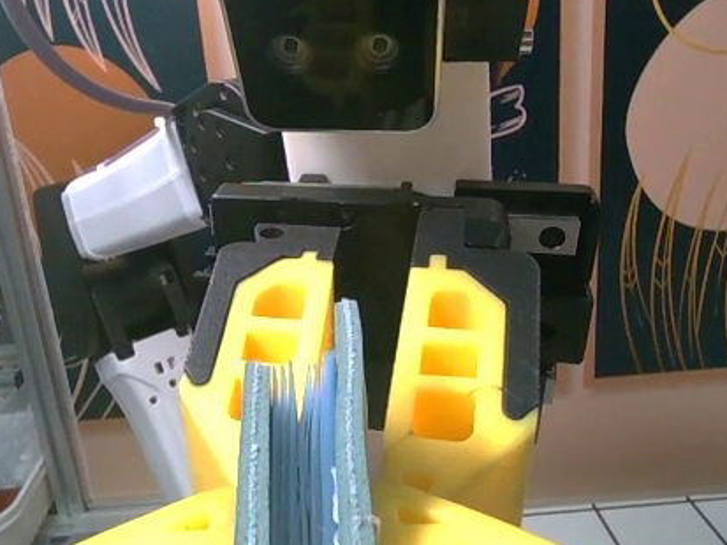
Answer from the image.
How far off is the card holder located at 300,484 from whoever took this picture in millimetres?
Answer: 83
Check if point 659,241 is closer to camera than point 386,275.
Answer: No.
From the camera's point of view, which is nearer: point 67,257 or point 553,438?
Answer: point 67,257
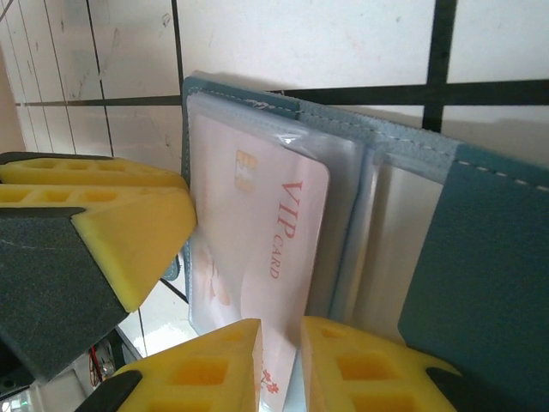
How far off is the pinkish-white credit card located at 258,233 from whoever took this picture in millimetres?
Answer: 97
Check if the card holder located at 489,258 is closer to camera than point 292,361.
Answer: Yes.
From the camera's point of view, which is nearer: point 526,324 or point 134,15?
Answer: point 526,324
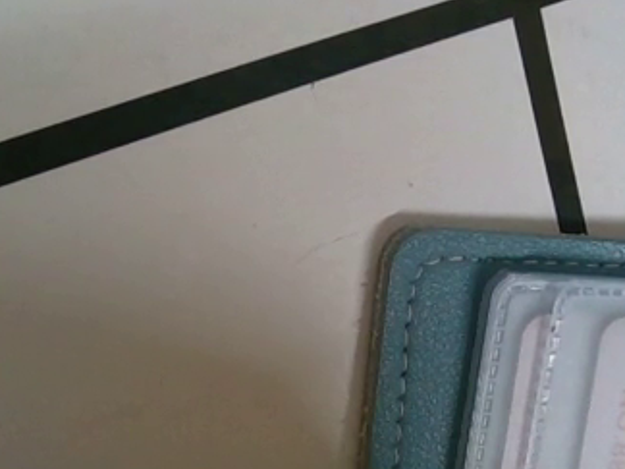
How far off is point 446,105 from whoever took this picture in millimetres?
Answer: 88
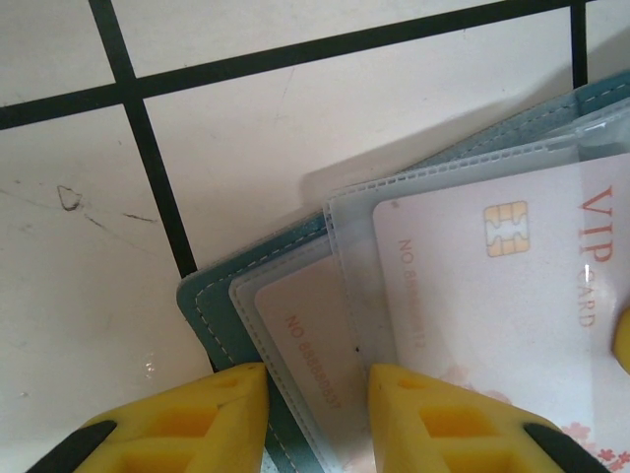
How far off is point 71,324 from whoever took this picture in millimetres?
Answer: 85
